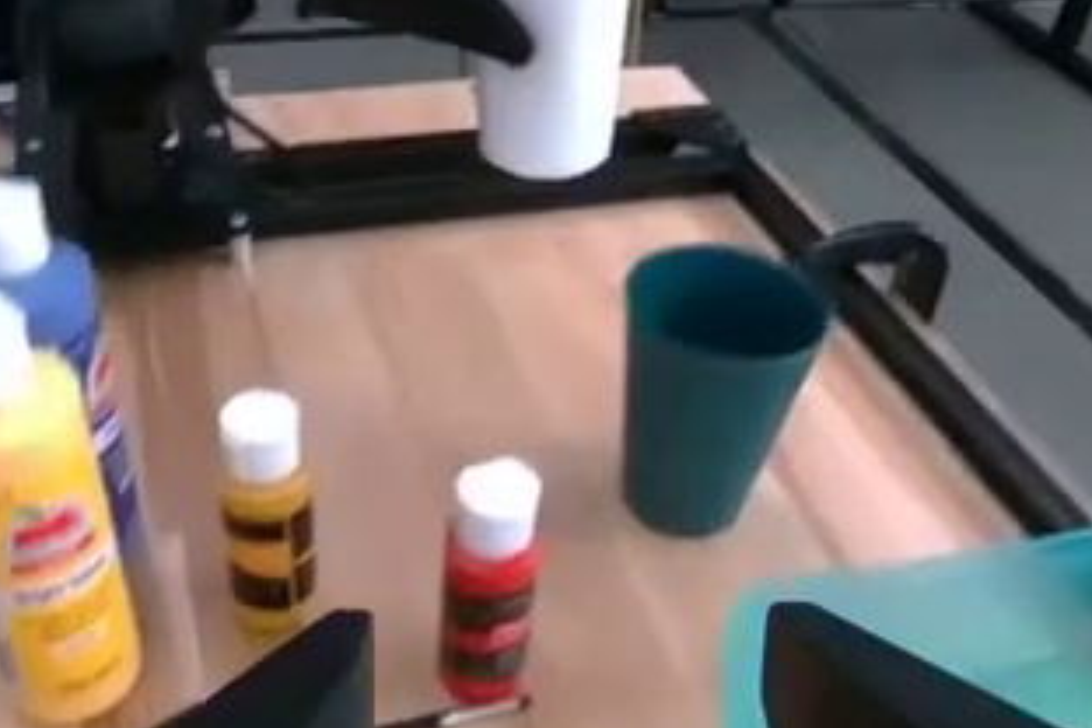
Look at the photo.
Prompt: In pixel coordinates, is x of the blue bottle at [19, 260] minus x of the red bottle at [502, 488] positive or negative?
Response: Negative.

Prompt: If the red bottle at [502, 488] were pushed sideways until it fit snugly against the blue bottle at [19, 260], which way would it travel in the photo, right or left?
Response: Left.

